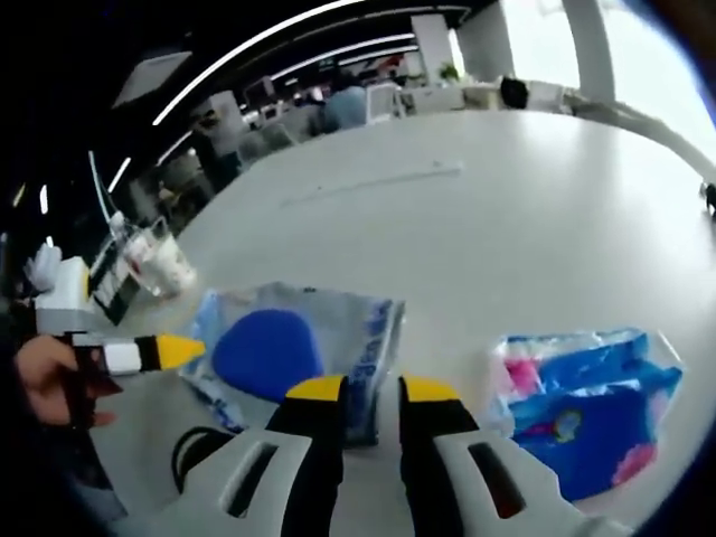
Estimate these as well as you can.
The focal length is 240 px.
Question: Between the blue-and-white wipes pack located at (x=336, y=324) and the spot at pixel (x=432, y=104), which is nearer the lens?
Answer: blue-and-white wipes pack located at (x=336, y=324)

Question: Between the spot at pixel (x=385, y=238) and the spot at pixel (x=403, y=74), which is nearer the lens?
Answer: spot at pixel (x=385, y=238)

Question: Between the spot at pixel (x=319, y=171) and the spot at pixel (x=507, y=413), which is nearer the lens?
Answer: spot at pixel (x=507, y=413)

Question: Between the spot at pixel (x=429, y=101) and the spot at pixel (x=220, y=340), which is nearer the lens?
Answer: spot at pixel (x=220, y=340)

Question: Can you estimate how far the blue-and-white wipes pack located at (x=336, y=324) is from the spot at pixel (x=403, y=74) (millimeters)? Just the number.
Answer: 5299

